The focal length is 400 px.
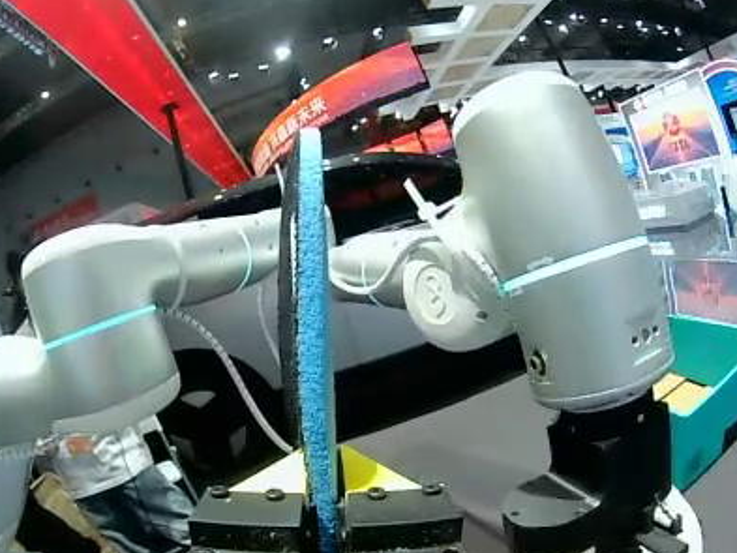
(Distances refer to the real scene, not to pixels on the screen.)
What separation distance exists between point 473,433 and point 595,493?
686 mm

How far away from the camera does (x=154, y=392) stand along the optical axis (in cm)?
30.3

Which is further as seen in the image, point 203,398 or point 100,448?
point 203,398

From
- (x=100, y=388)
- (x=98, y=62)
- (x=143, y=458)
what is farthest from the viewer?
(x=98, y=62)

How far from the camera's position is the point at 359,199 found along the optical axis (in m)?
2.731

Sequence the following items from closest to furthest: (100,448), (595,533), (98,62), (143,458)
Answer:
1. (595,533)
2. (100,448)
3. (143,458)
4. (98,62)

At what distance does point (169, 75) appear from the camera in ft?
16.829

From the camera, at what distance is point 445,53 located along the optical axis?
23.200ft

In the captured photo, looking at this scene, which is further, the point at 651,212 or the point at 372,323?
the point at 651,212

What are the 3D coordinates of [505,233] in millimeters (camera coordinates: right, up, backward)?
(77, 25, -215)

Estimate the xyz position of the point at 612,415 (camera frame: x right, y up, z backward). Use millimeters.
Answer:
(139, -73, -183)

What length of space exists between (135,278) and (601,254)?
0.359m

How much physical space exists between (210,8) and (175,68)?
113.7 centimetres

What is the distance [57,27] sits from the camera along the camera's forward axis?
2967 millimetres

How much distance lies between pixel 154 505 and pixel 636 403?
1529 mm

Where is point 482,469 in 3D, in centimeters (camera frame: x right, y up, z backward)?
(22.4, -35.4, -66.3)

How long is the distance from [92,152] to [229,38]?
10.319ft

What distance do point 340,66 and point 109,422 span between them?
25.513 ft

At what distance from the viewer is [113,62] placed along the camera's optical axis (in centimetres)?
420.7

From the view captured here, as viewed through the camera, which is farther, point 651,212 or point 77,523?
point 651,212

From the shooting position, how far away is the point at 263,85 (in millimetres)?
6565

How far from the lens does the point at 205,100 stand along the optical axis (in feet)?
20.637

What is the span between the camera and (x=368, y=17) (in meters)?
5.891
